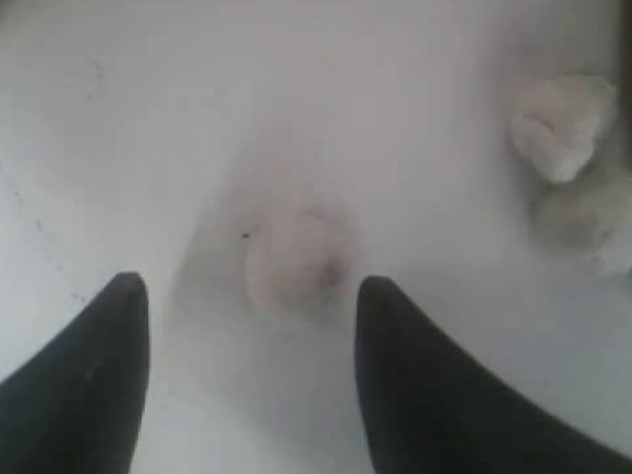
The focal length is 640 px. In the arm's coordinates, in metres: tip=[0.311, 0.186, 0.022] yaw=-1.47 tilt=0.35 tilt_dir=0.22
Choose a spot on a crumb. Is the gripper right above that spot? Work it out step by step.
Crumb: pixel (293, 255)
Going straight down, the gripper lands at: (248, 305)
Error right in the picture ≈ 0.009 m
Error up in the picture ≈ 0.011 m
Picture right, in the arm's axes = (cos(yaw), sin(yaw)) = (cos(-1.47), sin(-1.47)) = (0.101, -0.995)
Picture up, in the arm's axes = (-sin(yaw), cos(yaw)) = (0.995, 0.101)
Move = error right · picture right + error up · picture up = 0.009 · (0.101, -0.995) + 0.011 · (0.995, 0.101) = (0.012, -0.008) m
Target = tip + move = (0.311, 0.186) + (0.012, -0.008) = (0.323, 0.178) m
Distance to move = √(0.012² + (-0.008)²) = 0.014 m
Lined up (within 0.02 m)? 0.014 < 0.02, so yes
